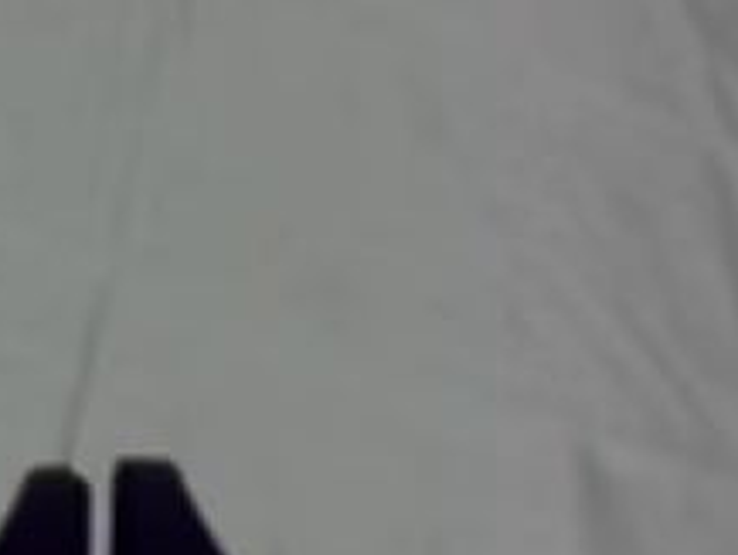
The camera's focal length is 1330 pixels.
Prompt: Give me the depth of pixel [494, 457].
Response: approx. 13.9in

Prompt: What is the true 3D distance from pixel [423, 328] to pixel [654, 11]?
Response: approx. 9.5in

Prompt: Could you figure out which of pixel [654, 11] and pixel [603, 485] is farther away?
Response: pixel [654, 11]

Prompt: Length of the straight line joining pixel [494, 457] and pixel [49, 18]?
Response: approx. 7.7in

